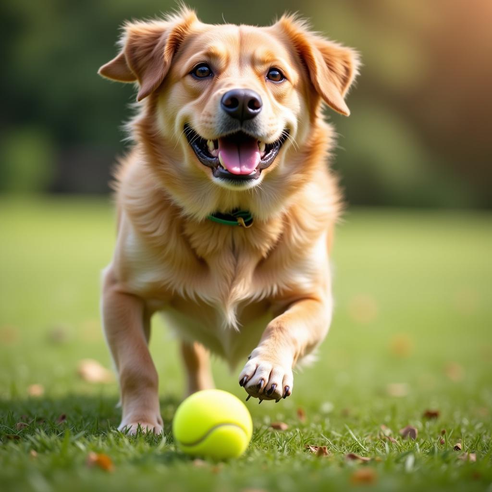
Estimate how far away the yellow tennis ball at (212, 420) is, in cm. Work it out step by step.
Edge pixels: (172, 425), (253, 425)
Physical span ≈ 29.5 cm
Span in pixels = 253 - 172 = 81 px
Focal length ≈ 680 px
Distance = focal length · physical span / span in pixels = 680 · 29.5 / 81 = 247.7 cm
